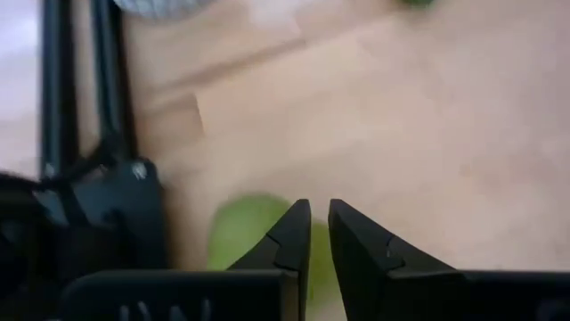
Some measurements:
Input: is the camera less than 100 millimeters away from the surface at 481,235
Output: Nope
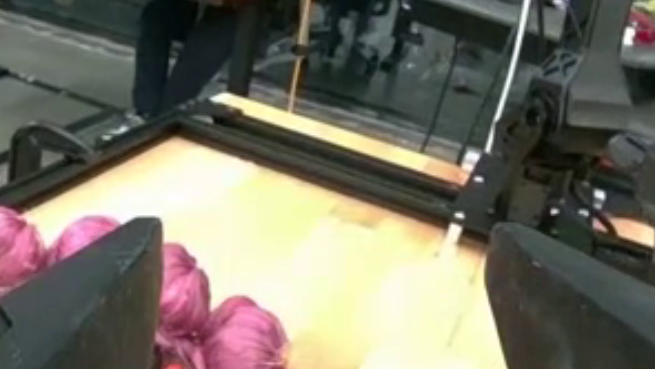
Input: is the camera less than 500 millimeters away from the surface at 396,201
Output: Nope
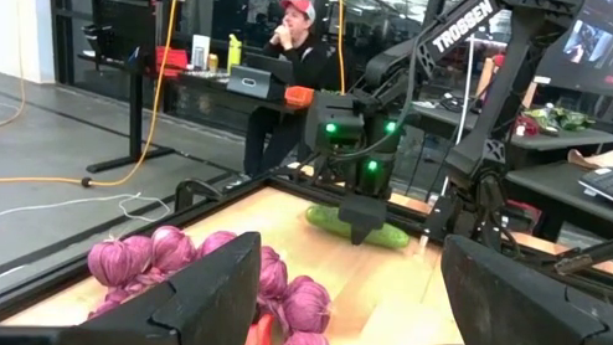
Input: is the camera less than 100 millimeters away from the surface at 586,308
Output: Yep
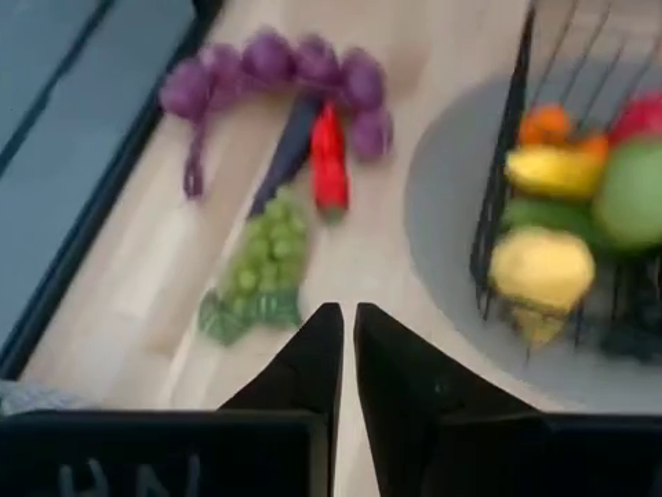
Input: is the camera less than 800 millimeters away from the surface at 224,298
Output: Yep
